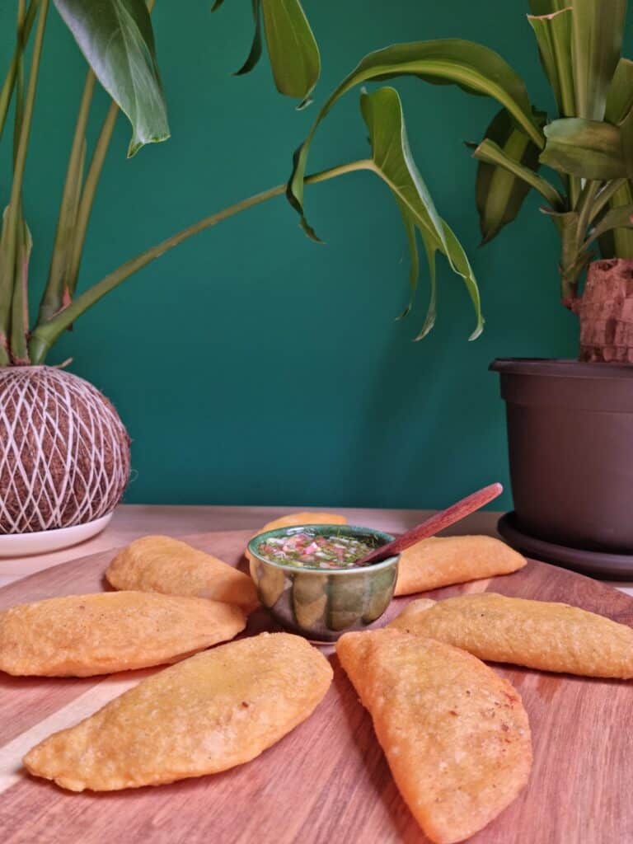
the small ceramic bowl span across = 7.2cm
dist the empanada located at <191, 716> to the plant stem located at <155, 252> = 34.5cm
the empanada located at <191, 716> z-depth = 46.1cm
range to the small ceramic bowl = 54.6cm
